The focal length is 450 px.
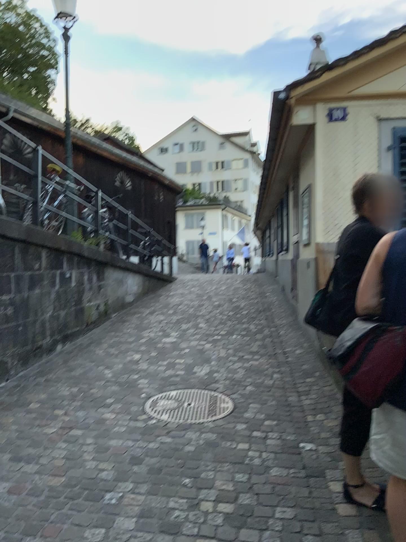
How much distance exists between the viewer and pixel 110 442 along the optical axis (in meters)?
3.00

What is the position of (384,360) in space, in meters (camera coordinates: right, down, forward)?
(0.65, 0.33, 1.59)

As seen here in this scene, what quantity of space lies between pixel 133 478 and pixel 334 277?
159 centimetres

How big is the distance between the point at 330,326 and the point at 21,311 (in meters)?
3.38

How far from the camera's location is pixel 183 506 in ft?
7.54

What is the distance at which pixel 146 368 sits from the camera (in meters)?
4.68

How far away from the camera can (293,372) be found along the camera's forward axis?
455 centimetres

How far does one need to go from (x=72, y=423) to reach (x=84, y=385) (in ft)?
2.83

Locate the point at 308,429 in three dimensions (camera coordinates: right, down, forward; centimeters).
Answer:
(77, 118, 323)

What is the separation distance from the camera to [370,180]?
223 centimetres

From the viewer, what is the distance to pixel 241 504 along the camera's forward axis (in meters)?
2.32

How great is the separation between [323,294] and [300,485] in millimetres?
1085

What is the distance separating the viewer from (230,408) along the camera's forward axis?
11.9 ft

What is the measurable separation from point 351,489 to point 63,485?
5.08 ft

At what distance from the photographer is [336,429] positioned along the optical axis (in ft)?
10.5

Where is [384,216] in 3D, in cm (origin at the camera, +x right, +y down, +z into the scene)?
(90, -24, 222)

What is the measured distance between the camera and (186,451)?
2889mm
